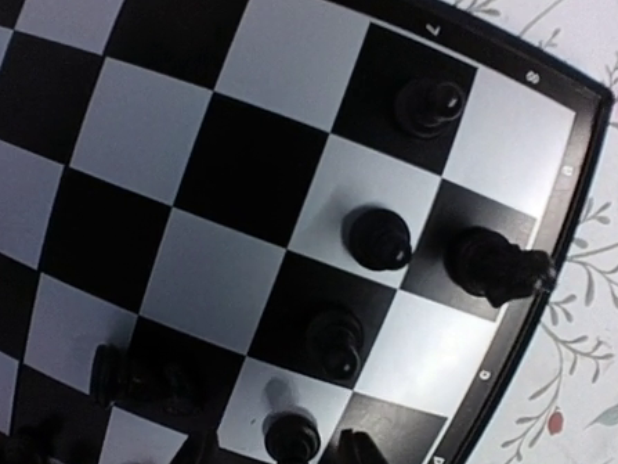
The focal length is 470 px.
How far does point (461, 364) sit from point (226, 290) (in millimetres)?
70

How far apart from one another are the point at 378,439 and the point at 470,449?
0.105 feet

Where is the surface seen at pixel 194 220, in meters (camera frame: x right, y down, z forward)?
(-0.029, -0.003, 0.119)

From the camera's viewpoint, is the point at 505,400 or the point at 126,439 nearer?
the point at 126,439

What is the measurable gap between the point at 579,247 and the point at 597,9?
8.2 centimetres

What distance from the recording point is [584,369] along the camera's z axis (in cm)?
14.9

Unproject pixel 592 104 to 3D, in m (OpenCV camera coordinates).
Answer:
(0.084, -0.036, 0.119)

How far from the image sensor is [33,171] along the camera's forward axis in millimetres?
115

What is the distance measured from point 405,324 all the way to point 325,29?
81 millimetres

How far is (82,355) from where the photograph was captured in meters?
0.123

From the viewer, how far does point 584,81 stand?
118 mm

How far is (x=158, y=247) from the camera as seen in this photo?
12.0 cm

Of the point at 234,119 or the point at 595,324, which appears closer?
the point at 234,119

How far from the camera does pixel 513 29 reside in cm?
13.1

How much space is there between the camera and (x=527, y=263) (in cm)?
9.7

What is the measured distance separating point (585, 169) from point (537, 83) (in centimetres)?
2.9

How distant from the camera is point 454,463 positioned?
133 mm

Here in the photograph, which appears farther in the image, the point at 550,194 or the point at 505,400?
the point at 505,400

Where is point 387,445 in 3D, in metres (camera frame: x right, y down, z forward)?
(0.024, 0.064, 0.131)

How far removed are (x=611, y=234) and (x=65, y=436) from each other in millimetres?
193

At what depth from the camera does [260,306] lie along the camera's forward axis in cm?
12.3
